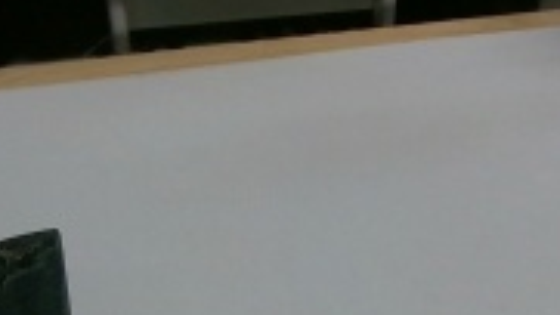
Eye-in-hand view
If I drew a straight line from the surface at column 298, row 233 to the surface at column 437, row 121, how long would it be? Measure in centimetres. 14.2 centimetres
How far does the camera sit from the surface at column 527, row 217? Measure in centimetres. 29.6 centimetres
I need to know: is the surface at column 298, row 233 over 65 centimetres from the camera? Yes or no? no
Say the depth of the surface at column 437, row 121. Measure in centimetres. 38.6 centimetres
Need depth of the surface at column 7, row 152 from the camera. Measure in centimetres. 34.6 centimetres
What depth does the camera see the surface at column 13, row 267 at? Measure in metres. 0.081 metres
